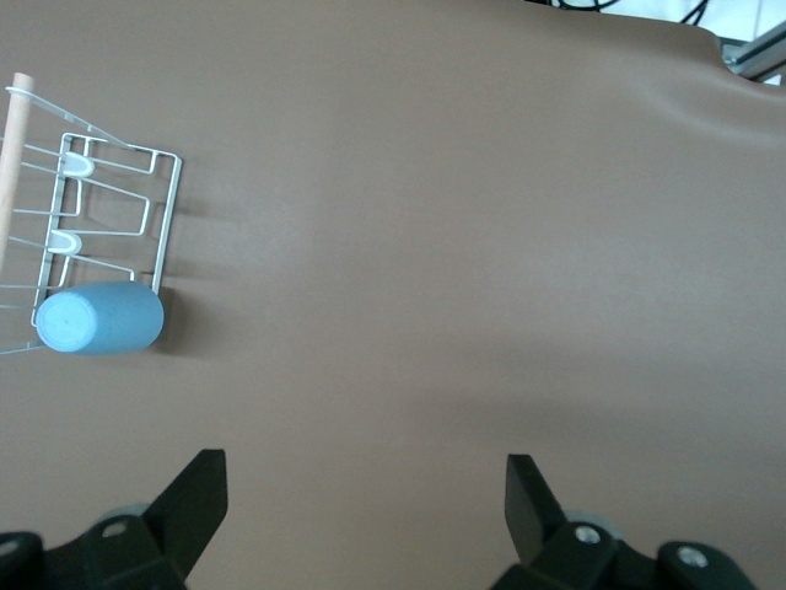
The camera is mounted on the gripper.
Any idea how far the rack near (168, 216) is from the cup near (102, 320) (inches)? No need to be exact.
Roughly 7 inches
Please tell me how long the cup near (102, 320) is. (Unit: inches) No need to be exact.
Roughly 5 inches
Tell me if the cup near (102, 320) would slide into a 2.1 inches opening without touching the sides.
No
